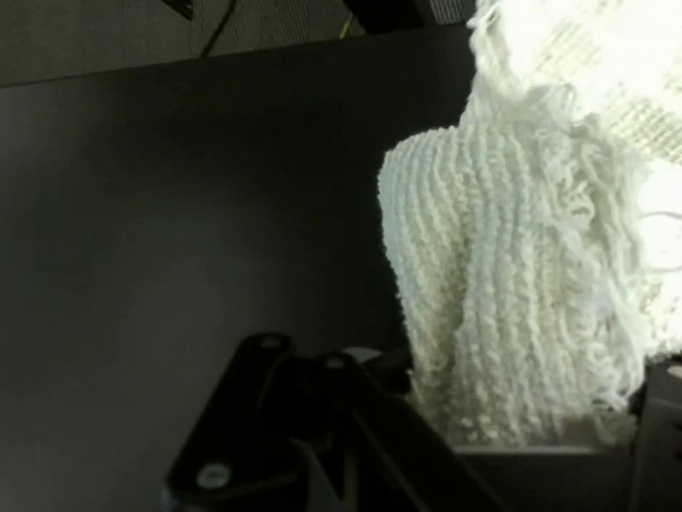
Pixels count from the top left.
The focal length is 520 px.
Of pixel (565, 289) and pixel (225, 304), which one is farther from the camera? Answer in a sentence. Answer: The farther one is pixel (225, 304).
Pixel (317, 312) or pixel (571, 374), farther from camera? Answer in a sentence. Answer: Pixel (317, 312), it's more distant.
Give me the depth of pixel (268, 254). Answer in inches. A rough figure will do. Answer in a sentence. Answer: I'd estimate 11 in.
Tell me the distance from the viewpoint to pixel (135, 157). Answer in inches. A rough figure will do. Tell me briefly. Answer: Approximately 12 in.
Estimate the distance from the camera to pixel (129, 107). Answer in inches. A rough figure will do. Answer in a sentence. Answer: It's about 12 in away.
